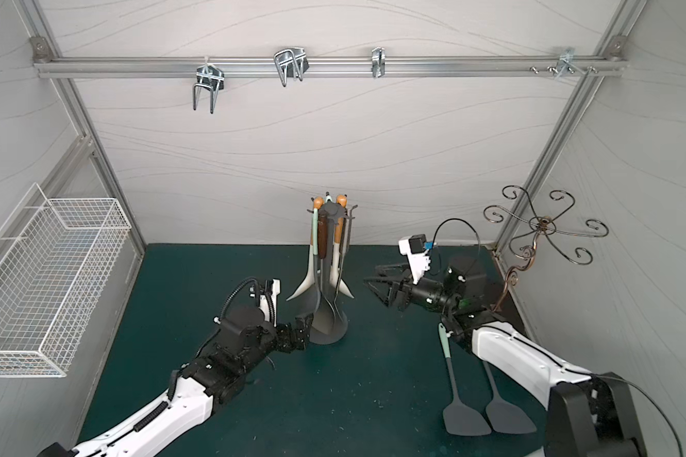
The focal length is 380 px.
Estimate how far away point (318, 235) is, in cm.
75.6
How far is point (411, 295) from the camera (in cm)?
75.1
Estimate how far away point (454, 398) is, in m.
0.904
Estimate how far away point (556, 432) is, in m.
0.470
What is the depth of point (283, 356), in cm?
72.0
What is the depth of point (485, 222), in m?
0.846
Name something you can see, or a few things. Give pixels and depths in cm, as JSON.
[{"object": "grey spatula mint handle", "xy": [459, 420], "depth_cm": 85.3}, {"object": "copper mug tree stand", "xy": [529, 238], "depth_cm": 86.4}, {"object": "steel turner wood handle", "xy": [327, 212], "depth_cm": 73.7}]
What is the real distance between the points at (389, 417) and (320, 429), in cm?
16.8
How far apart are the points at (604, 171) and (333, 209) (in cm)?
64.9
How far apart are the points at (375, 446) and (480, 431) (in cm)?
23.1
